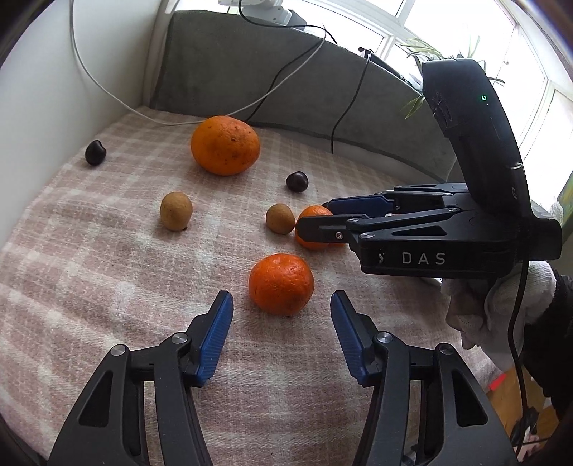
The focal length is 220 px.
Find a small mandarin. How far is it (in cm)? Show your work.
Location: (281, 284)
Endpoints: (248, 284), (314, 284)
Apparent size = 314 − 248 = 66 px
Real size ≈ 3.9 cm
Distance = focal length × real size ÷ apparent size = 220 × 3.9 ÷ 66 = 13.0 cm
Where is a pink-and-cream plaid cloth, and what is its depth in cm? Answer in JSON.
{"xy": [107, 286], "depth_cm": 10.4}
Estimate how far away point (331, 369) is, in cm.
12.0
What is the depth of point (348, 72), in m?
0.281
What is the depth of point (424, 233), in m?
0.087
